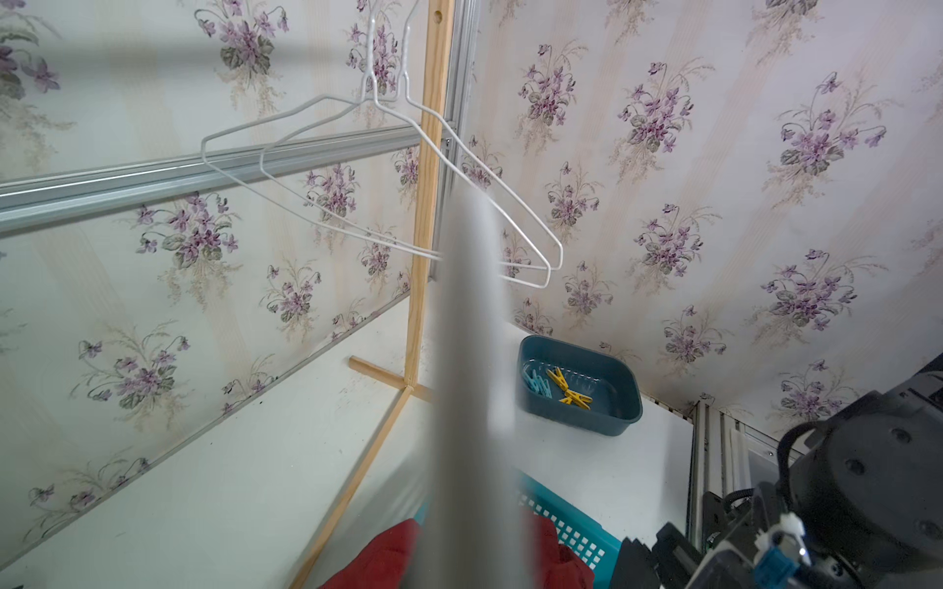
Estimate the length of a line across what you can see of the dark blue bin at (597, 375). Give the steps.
True size ≈ 17.0 cm
Opposite edges: (568, 424), (589, 349)
Size in pixels = √((589 - 568)² + (424 - 349)²) = 78 px
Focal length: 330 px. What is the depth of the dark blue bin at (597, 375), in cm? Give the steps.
Distance from the camera = focal length × true size / size in pixels = 330 × 17.0 / 78 = 71.9 cm
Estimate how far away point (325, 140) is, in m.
0.549
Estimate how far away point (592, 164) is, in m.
0.688
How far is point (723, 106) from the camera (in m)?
0.545
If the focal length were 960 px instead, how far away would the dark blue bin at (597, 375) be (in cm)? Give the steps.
Distance from the camera = focal length × true size / size in pixels = 960 × 17.0 / 78 = 209.2 cm
